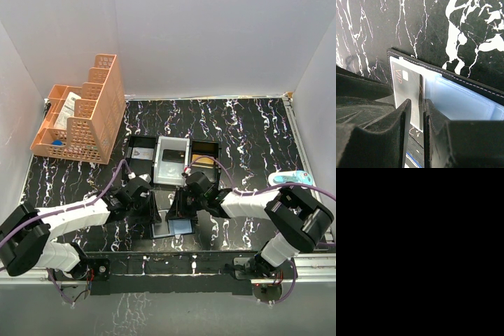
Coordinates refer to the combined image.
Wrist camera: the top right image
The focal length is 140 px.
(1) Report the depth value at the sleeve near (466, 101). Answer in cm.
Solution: Estimated at 11.5 centimetres.
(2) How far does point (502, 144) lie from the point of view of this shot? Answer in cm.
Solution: Its depth is about 3.0 centimetres.
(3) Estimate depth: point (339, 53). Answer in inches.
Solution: The camera is 13.8 inches from point (339, 53).
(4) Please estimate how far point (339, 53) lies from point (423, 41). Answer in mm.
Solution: Roughly 300 millimetres in a straight line.
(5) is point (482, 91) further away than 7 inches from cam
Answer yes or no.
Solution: No
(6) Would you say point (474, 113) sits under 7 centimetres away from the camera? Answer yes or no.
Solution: No
